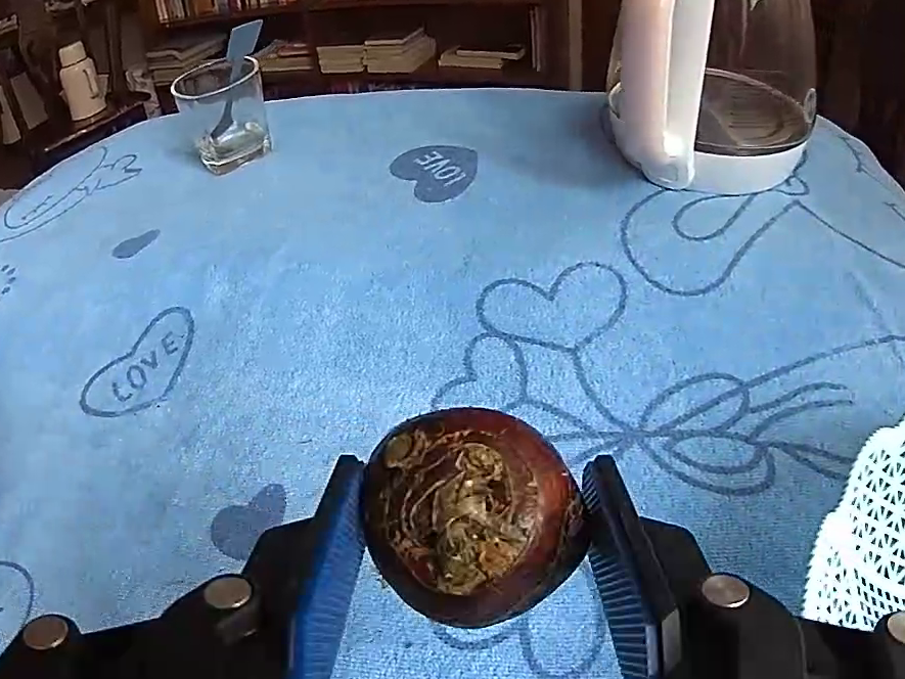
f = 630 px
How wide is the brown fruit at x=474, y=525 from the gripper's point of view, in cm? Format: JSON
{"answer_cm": 3.7}
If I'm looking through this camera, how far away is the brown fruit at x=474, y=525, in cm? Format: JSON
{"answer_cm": 9.5}
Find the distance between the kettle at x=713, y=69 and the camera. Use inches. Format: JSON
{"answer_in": 13.5}
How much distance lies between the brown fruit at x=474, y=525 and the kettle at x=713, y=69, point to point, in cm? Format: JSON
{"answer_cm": 34.3}
